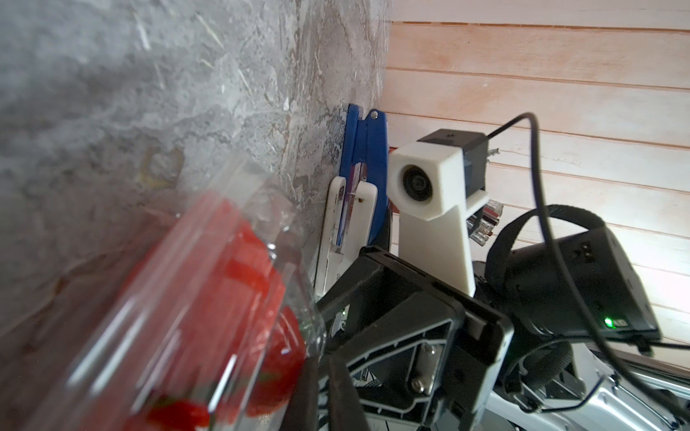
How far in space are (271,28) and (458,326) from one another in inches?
6.20

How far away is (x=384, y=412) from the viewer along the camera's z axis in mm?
147

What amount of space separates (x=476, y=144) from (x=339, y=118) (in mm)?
115

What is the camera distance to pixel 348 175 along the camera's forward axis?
0.869 feet

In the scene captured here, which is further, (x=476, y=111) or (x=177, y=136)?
(x=476, y=111)

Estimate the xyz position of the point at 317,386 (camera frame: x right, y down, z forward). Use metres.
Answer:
(-0.008, 0.046, 0.080)

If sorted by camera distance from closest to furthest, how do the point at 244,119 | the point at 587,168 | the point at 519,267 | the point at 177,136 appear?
the point at 177,136 → the point at 244,119 → the point at 519,267 → the point at 587,168

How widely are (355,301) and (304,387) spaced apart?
0.329 ft

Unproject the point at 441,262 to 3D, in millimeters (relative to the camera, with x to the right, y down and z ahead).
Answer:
(56, 26, 170)

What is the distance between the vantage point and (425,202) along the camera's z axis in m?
0.14

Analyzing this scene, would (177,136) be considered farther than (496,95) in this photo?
No

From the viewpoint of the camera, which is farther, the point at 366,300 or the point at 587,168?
the point at 587,168

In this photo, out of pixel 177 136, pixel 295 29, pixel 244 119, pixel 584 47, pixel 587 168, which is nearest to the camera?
pixel 177 136

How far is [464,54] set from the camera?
458mm

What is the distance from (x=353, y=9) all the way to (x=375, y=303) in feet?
0.65

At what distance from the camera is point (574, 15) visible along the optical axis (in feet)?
1.34

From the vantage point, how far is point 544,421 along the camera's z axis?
13.53 inches

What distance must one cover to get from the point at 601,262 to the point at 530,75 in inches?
15.87

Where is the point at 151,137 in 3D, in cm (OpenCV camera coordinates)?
(-4.8, -1.8, 6.4)

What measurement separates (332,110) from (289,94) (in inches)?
2.95

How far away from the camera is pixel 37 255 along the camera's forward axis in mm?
47

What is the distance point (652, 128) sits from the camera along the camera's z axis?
452 millimetres

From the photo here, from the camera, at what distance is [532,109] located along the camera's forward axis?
18.71 inches
